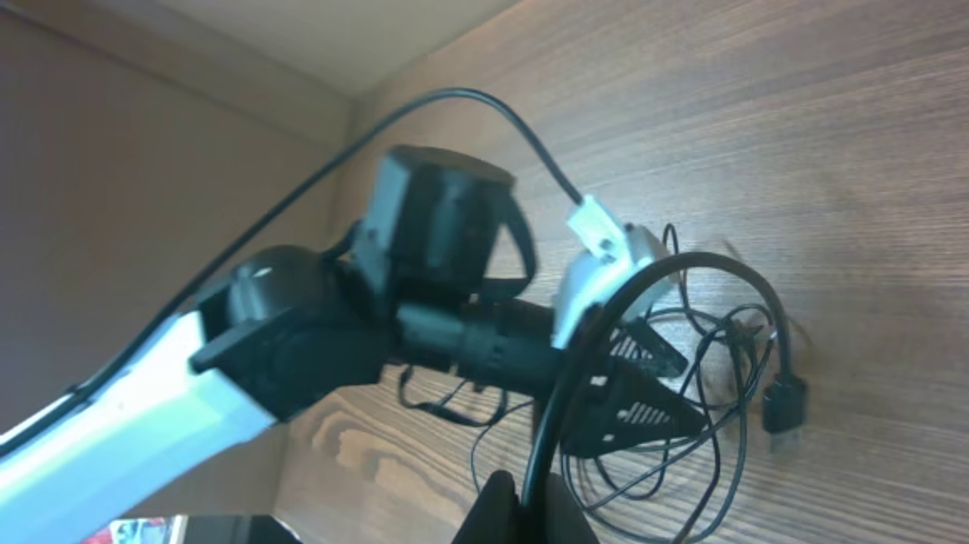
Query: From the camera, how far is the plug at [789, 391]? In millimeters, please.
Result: ~355 mm.
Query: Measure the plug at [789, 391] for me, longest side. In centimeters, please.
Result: ~4.7 cm.
